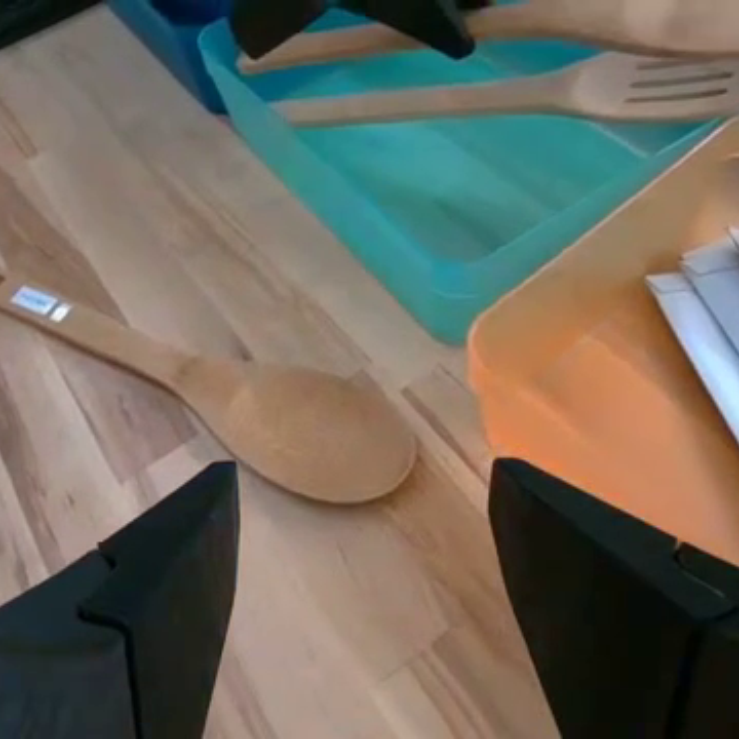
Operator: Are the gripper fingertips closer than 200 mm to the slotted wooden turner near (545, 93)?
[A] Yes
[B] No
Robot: [B]
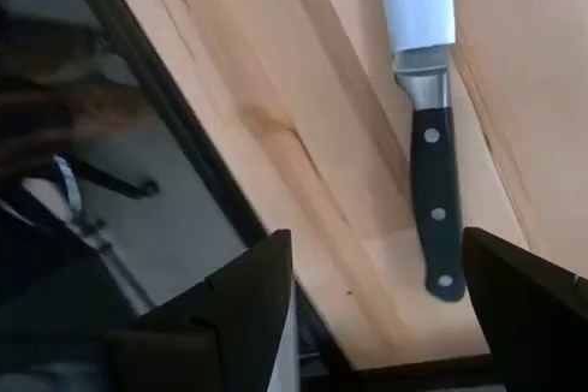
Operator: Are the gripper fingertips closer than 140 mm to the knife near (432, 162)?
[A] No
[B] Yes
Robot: [B]
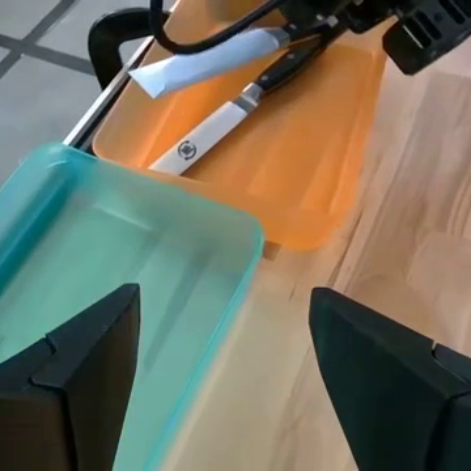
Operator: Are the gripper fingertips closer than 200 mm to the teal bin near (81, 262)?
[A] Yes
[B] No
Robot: [B]
